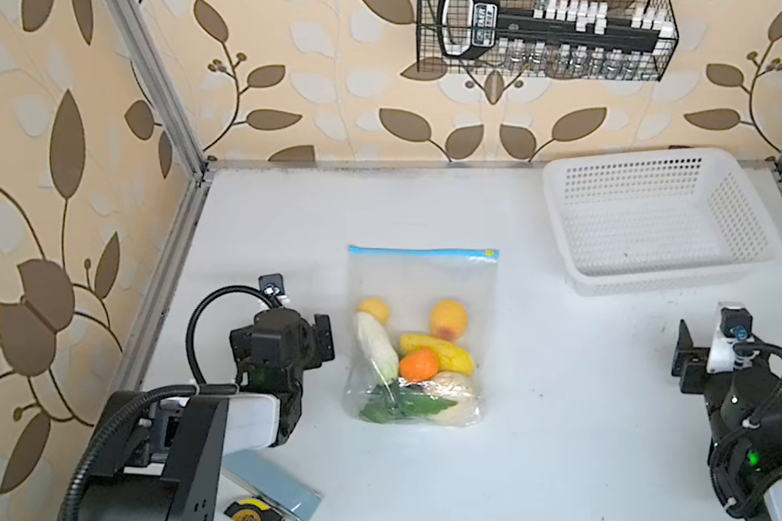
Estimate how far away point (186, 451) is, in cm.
47.4
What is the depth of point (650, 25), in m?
0.838
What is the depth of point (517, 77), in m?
1.118
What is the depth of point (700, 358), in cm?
80.0
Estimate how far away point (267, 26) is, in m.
1.029
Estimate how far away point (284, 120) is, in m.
1.183
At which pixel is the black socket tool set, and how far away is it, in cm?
(474, 22), 85.6 cm
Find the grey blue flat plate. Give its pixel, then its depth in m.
(260, 475), 0.854 m
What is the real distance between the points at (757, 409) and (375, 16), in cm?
79.1
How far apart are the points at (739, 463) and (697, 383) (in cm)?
13.3
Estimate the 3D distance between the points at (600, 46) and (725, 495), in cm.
58.9
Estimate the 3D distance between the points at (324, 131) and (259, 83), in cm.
15.1
